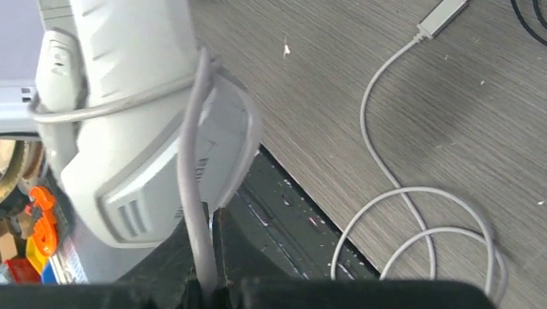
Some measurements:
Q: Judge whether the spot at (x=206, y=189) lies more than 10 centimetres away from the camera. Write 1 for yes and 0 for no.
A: 1
